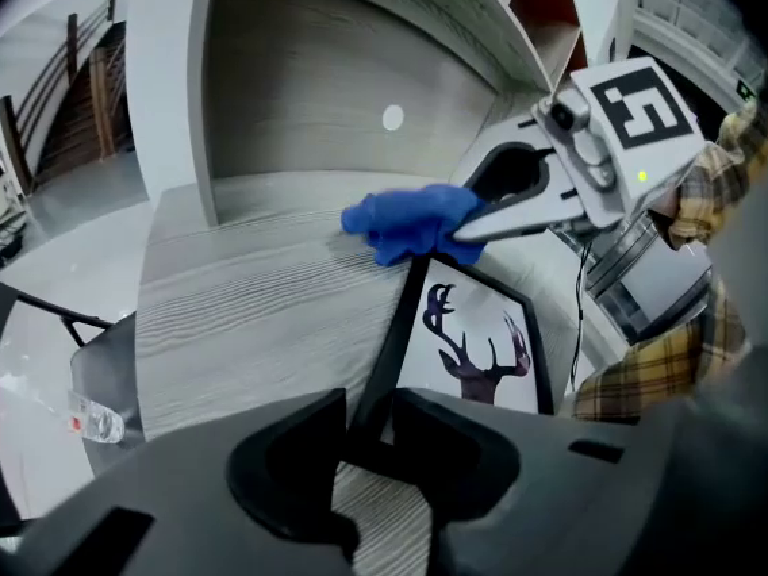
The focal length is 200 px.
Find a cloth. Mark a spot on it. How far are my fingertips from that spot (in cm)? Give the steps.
Where the fingertips would meet: pixel (383, 386), depth ≈ 11.0 cm
Cloth: pixel (400, 222), depth ≈ 13.6 cm
Ahead = object depth - fingertip depth = 13.6 - 11.0 = 2.6 cm
Right of the fingertips ≈ 1.4 cm
Down from the fingertips ≈ -10.2 cm
Total distance = √(ahead² + right² + down²) = √(2.6² + 1.4² + (-10.2)²) = 10.6 cm
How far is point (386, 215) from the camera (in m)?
0.133
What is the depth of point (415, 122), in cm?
34.0
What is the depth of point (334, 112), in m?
0.260
